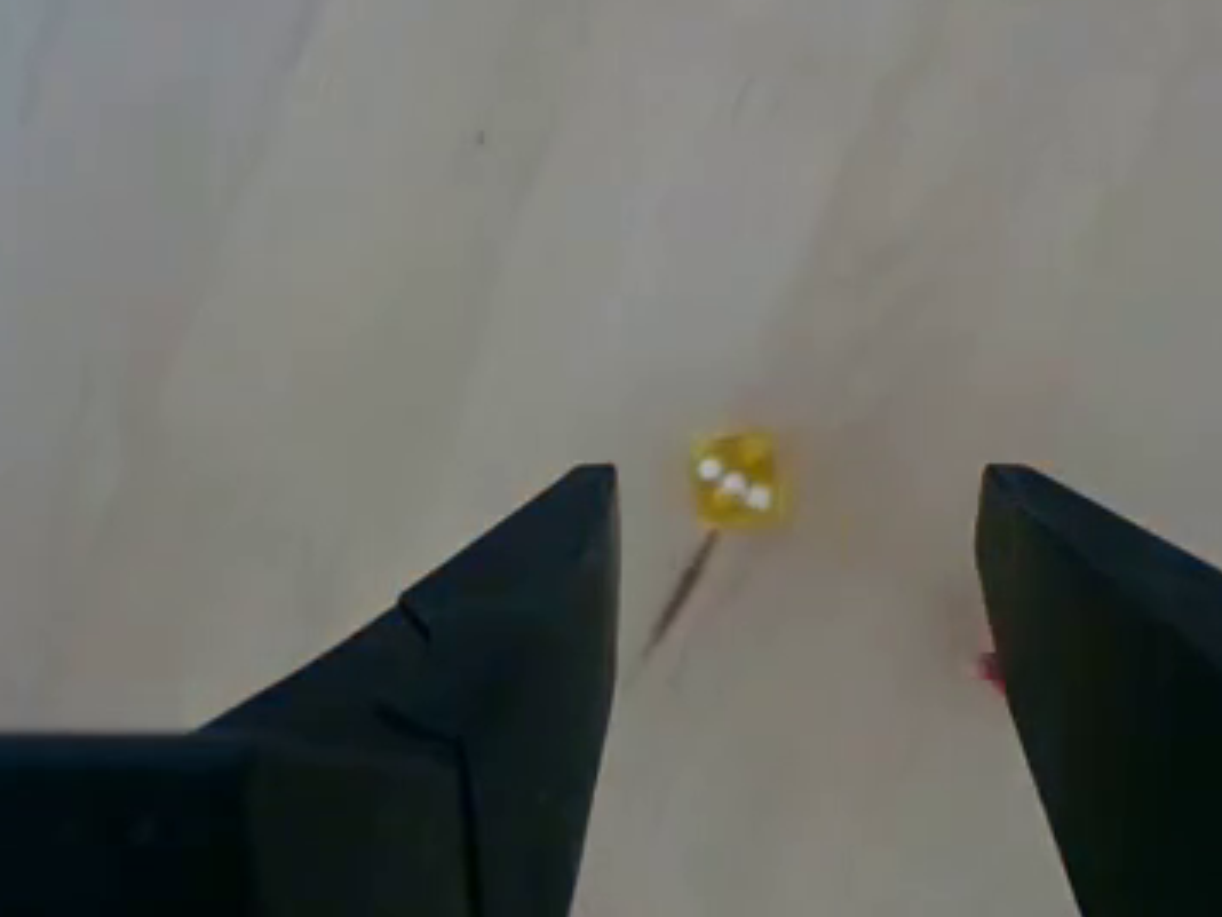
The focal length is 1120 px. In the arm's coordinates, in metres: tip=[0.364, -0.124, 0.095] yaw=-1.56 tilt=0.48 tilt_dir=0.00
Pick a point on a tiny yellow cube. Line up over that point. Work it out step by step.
Tiny yellow cube: at (743, 479)
Where the gripper would land: (742, 493)
Gap right in the image ≈ 0.000 m
Gap up in the image ≈ 0.002 m
Image right, in the arm's axes = (cos(yaw), sin(yaw)) = (cos(-1.56), sin(-1.56)) = (0.011, -1.000)
Image up, in the arm's axes = (-sin(yaw), cos(yaw)) = (1.000, 0.011)
Move = gap right * image right + gap up * image up = 0.000 * (0.011, -1.000) + 0.002 * (1.000, 0.011) = (0.002, 0.000) m
New position = tip + move = (0.364, -0.124) + (0.002, 0.000) = (0.366, -0.124) m
Length of the move = sqrt(0.002^2 + 0.000^2) = 0.002 m
Lined up already (within 0.02 m)? 0.002 < 0.02, so yes
